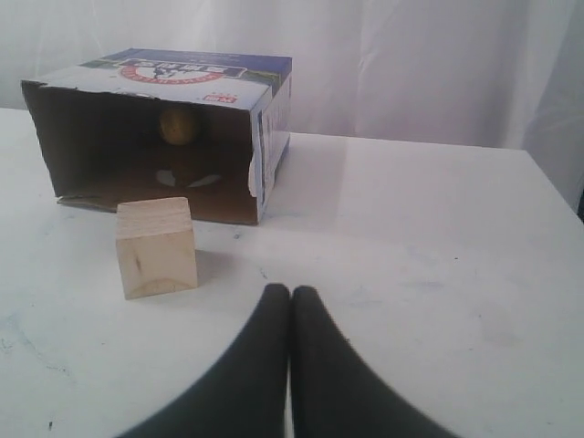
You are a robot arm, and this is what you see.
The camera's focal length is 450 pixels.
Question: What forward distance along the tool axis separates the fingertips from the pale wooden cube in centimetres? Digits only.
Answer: 23.1

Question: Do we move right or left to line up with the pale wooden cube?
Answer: left

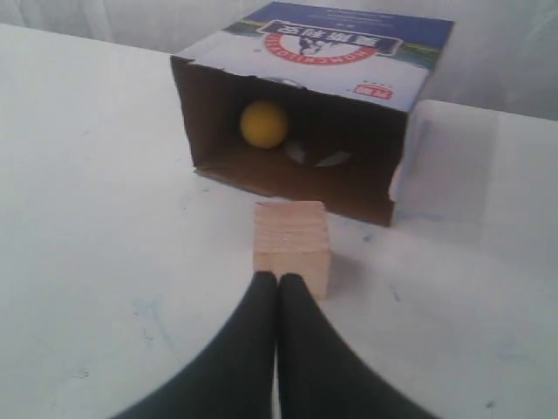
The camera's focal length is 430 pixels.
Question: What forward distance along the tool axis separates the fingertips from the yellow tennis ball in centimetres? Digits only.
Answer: 41.3

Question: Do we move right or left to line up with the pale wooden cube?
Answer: right

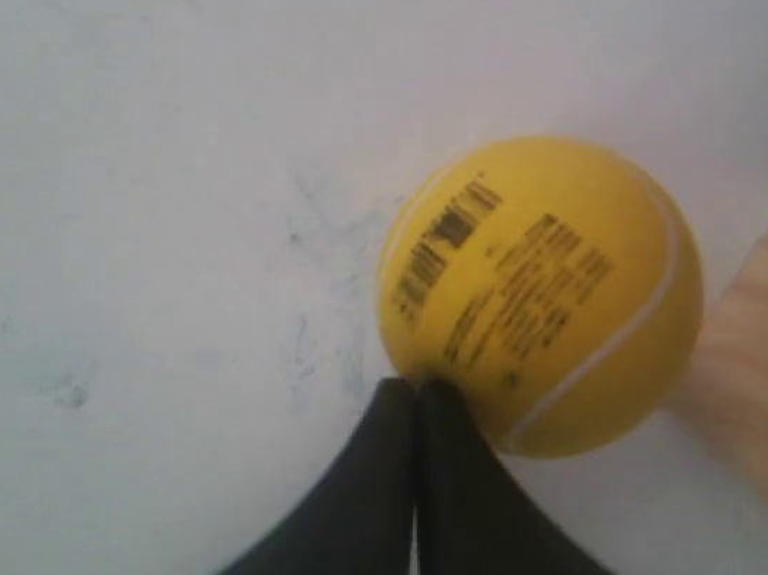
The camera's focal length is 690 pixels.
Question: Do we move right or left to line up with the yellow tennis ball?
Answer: right

